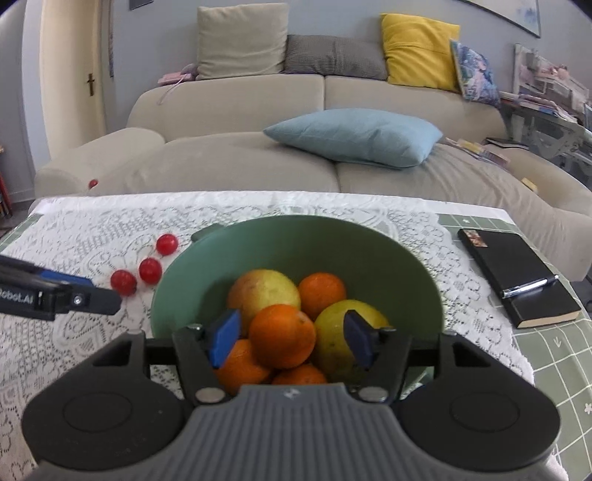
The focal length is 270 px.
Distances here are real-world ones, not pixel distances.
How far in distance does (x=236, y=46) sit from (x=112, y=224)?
1103 mm

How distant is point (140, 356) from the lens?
0.220 feet

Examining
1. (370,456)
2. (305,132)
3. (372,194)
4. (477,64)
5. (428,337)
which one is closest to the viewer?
(370,456)

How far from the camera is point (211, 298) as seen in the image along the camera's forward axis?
0.239 metres

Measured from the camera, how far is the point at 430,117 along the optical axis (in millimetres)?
1075

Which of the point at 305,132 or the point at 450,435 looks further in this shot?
the point at 305,132

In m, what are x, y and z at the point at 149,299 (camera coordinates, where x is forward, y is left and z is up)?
(0.281, 0.162, -0.056)

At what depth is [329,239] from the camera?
26.0cm

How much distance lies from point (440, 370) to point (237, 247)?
0.213 metres

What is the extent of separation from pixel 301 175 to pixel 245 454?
2.089 feet

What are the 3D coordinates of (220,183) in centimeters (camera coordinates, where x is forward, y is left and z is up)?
(59.7, 16.1, 14.7)

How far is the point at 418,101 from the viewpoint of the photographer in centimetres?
105.9

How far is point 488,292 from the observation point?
283 millimetres

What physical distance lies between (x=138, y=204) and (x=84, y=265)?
20.8 centimetres

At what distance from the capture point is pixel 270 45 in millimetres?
1056

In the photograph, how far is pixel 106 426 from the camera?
0.123ft

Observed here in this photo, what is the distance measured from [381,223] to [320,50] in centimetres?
107.9

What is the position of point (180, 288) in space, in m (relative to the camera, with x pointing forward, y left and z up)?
(0.206, 0.088, -0.031)

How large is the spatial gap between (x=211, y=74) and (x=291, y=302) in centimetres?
132.8

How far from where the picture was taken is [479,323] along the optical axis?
245 mm

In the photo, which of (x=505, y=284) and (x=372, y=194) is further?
(x=372, y=194)

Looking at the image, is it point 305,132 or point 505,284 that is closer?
point 505,284

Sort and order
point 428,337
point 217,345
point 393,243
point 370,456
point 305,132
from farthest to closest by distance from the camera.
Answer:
point 305,132, point 393,243, point 428,337, point 217,345, point 370,456
